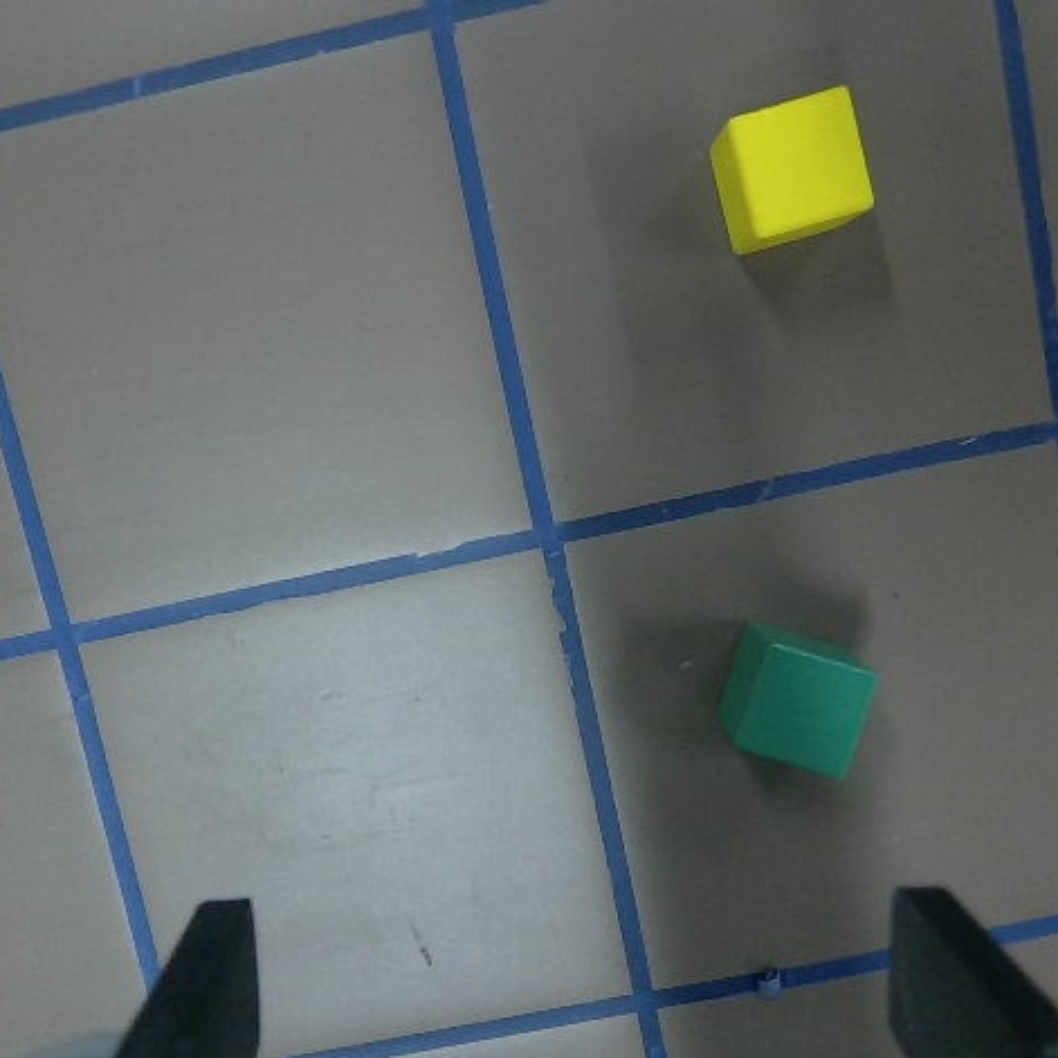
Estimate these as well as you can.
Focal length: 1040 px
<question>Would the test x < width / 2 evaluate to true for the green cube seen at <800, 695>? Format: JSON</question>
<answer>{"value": "no"}</answer>
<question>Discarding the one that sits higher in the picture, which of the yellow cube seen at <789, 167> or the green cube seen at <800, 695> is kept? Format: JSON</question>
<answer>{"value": "the green cube"}</answer>
